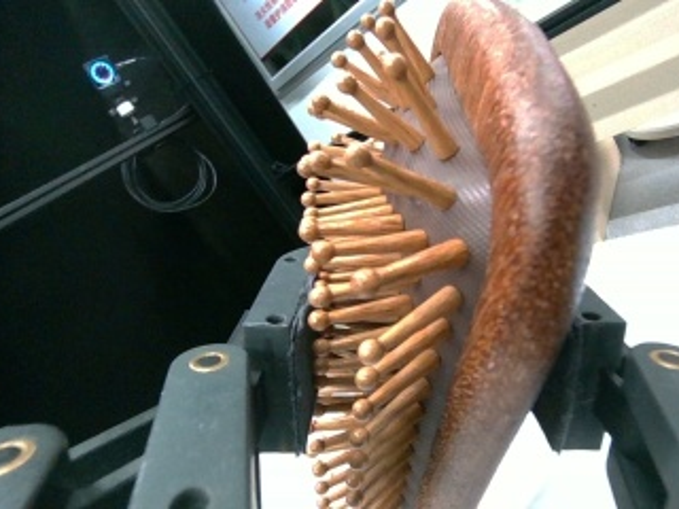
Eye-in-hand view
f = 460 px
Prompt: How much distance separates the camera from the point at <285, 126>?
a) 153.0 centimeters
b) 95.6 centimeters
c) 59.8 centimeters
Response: a) 153.0 centimeters

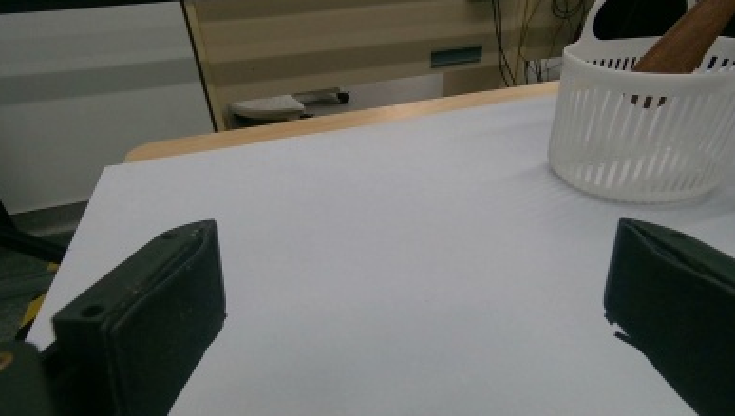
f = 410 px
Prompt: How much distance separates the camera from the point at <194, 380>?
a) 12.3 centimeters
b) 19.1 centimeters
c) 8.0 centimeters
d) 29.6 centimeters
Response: b) 19.1 centimeters

